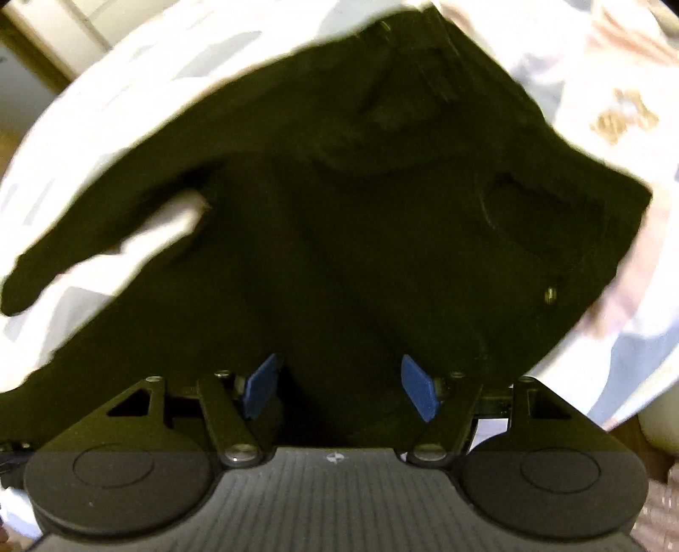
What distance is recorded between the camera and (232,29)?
1.353 feet

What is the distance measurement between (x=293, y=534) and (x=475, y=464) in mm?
37

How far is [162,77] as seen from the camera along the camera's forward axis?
41.9cm

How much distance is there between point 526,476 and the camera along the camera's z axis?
0.044 m

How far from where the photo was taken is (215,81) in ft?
1.169

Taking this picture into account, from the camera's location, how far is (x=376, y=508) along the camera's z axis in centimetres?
4.3

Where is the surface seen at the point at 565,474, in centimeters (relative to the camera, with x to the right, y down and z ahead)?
(4.4, 3.6, 4.1)

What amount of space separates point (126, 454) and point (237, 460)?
2.5 cm

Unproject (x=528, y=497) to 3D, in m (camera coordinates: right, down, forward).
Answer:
(0.033, 0.037, 0.039)

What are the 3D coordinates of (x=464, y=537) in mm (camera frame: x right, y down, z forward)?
(19, 38, 35)

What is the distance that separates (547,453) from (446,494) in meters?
0.025

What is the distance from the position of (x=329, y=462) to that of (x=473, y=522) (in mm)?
31

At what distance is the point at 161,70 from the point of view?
1.434ft

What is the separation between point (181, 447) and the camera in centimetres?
5.5

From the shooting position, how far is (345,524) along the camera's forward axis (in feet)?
0.131

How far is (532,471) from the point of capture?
0.148 ft
